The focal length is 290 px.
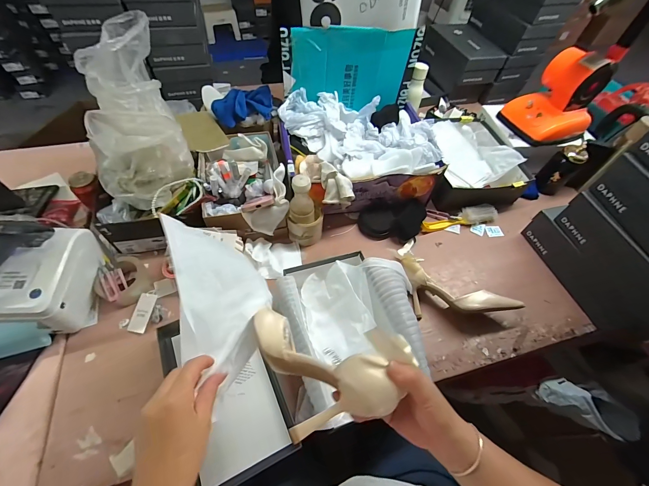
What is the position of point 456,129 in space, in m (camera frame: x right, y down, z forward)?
(0.410, -0.353, 0.912)

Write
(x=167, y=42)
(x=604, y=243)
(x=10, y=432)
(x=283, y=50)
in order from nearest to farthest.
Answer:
1. (x=10, y=432)
2. (x=604, y=243)
3. (x=283, y=50)
4. (x=167, y=42)

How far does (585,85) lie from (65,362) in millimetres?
1355

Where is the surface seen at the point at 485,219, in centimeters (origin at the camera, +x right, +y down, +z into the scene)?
(44.1, -6.5, 80.5)

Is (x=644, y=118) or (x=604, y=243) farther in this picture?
(x=644, y=118)

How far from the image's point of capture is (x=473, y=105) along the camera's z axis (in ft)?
3.66

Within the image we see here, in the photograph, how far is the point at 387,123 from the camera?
76.9 cm

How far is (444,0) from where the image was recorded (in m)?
2.11

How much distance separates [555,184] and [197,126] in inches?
41.11

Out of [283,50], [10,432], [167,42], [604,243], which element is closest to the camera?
[10,432]

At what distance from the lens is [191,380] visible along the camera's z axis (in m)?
0.30

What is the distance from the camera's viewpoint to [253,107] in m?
0.82

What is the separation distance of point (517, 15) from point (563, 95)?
0.36 meters

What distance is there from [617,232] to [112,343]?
1048 mm

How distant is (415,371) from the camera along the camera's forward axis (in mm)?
326

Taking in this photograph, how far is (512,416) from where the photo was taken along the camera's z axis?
39.85 inches

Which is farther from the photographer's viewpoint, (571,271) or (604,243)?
(571,271)

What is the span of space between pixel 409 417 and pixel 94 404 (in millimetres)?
553

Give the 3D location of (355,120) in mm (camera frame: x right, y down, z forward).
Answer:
(86, -343, 823)

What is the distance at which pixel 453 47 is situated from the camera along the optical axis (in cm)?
101.4

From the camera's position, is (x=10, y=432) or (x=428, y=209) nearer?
(x=10, y=432)

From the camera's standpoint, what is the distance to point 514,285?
77.6cm

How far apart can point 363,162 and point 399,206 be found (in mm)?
161
